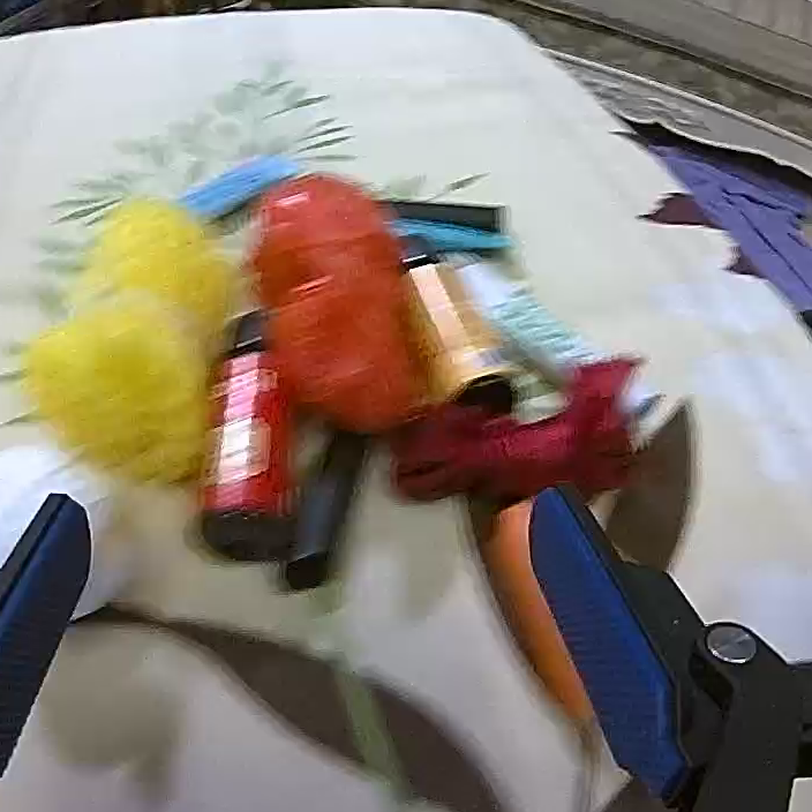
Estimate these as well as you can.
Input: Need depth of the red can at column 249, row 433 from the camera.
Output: 6.8 in
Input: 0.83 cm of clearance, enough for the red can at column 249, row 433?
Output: No
